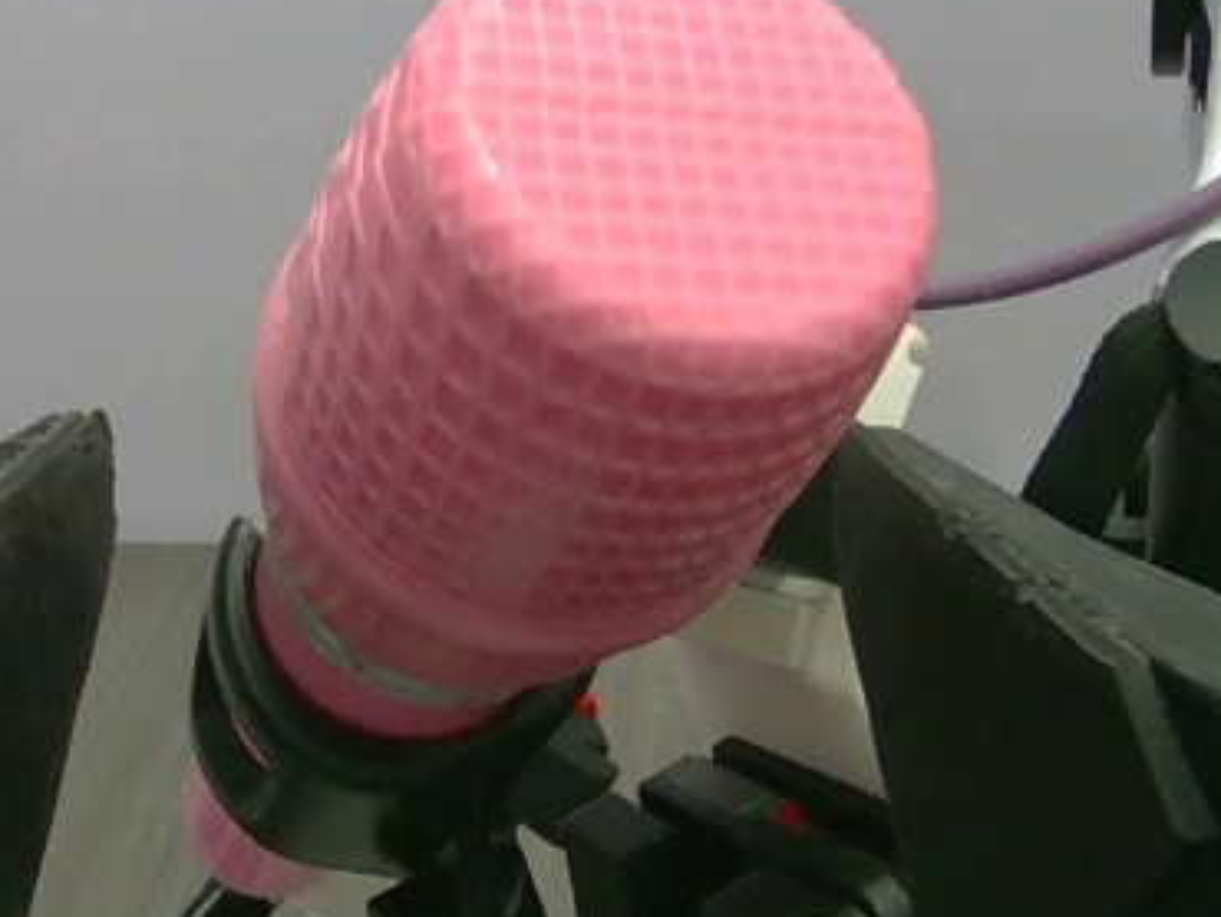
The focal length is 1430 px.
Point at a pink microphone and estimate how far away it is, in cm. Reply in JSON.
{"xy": [595, 285], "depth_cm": 8.2}
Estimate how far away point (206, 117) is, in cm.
82.3
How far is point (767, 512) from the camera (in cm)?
9.9
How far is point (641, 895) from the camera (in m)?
0.20
